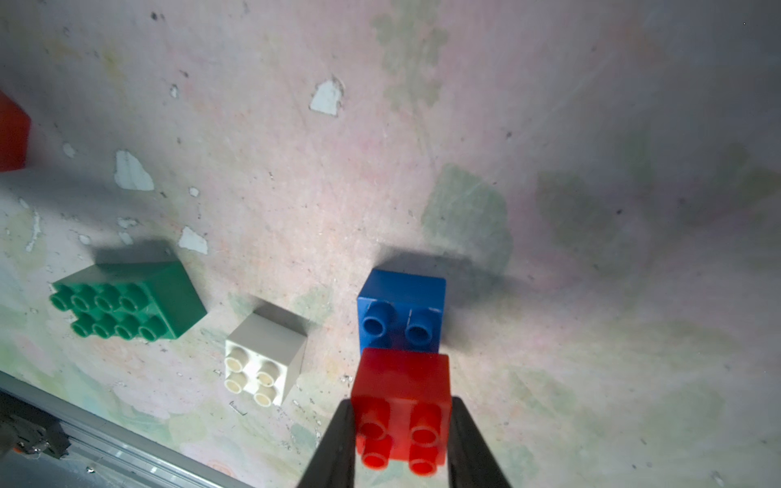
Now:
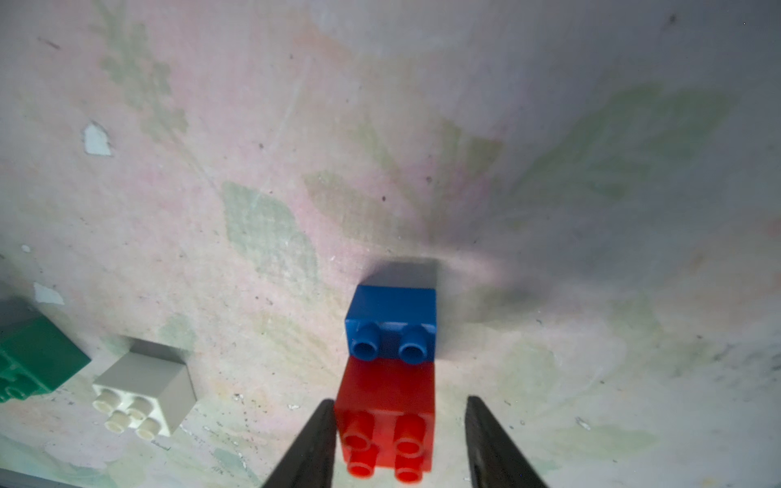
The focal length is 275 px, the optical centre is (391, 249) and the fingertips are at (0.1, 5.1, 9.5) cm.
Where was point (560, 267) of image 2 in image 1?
out of view
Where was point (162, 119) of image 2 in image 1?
[412, 88]
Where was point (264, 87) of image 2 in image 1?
[545, 75]
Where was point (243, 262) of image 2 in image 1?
[424, 248]
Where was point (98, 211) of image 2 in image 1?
[291, 168]
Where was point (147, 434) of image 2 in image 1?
[266, 400]
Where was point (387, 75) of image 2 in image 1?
[694, 84]
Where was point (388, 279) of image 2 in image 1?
[578, 293]
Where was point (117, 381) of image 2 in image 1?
[248, 342]
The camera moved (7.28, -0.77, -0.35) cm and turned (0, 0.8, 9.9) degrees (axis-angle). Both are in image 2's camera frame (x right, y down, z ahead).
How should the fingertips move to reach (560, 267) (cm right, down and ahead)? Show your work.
In image 1: out of view, so can't triangulate
Depth ≈ 9.8 cm
Right of the camera = (x − centre x) × depth ÷ focal length = (560 − 391) × 9.8 ÷ 275 = 6.0 cm
Down from the camera = (y − centre y) × depth ÷ focal length = (267 − 249) × 9.8 ÷ 275 = 0.6 cm
Offset = (right, down, depth) − fingertips = (6.0, 0.6, 9.8) − (0.1, 5.1, 9.5) = (5.9, -4.5, 0.3) cm
Between the fingers? no
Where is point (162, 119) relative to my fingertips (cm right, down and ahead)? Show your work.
In image 1: (412, 88)
Lens distortion: small
Without the rotation = (412, 88) rotated by (0, -0.8, -9.9) degrees = (380, 87)
Shift in x = 380 − 162 = 218 px
Pixels from centre = 380 − 391 = -11 px
Depth = (focal length × move right − pixels from centre × move ahead) ÷ shift = (275 × 7.28 − (-11) × (-0.35)) ÷ 218 = (2002 − 3.85) ÷ 218 = 1998.15 ÷ 218 = 9.2 cm
Right of the camera ≈ -7.7 cm
Down from the camera ≈ -4.0 cm
Offset = (right, down, depth) − fingertips = (-7.7, -4.0, 9.2) − (0.1, 5.1, 9.5) = (-7.8, -9.1, -0.3) cm
Between the fingers? no
